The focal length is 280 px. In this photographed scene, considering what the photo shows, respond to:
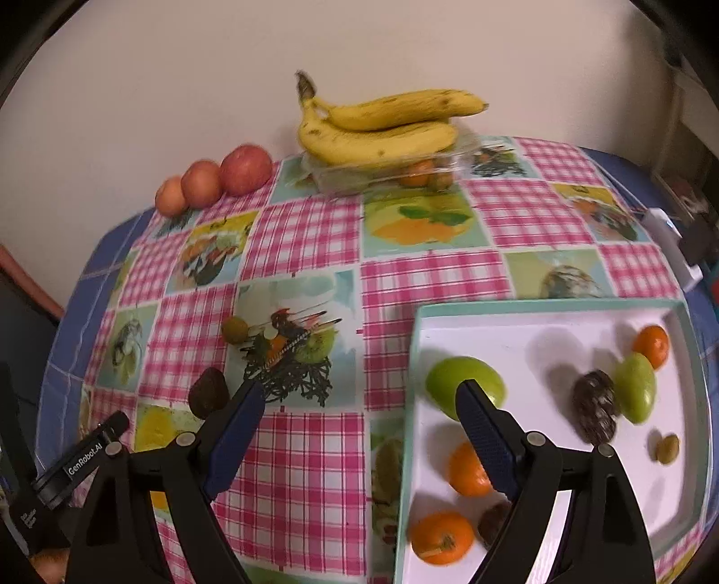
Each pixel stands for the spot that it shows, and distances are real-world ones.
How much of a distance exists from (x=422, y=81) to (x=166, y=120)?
421mm

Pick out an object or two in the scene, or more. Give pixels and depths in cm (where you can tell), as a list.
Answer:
- clear container [360,173]
- dark avocado [208,393]: 18.2 cm
- white tray [561,324]: 17.7 cm

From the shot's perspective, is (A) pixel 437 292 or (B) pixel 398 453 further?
(A) pixel 437 292

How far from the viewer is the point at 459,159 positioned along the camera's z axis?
227 mm

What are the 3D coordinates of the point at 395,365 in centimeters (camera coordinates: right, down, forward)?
(2.7, 4.1, 19.5)

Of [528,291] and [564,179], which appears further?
[564,179]

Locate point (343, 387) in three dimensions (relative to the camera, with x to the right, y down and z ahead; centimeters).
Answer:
(-1.0, 5.7, 19.3)

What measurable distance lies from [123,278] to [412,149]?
0.46 meters

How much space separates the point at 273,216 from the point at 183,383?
0.21 metres

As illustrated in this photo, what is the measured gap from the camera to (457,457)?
0.430 feet

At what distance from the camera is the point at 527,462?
6.1cm

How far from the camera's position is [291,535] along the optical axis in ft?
0.46

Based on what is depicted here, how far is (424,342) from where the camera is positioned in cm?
19.5

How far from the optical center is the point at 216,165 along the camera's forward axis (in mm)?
339

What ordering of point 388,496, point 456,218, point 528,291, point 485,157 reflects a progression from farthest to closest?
point 485,157 > point 456,218 > point 528,291 > point 388,496

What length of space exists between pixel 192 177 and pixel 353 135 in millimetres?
252

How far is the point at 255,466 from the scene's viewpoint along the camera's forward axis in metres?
0.17

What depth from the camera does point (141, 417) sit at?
8.09 inches
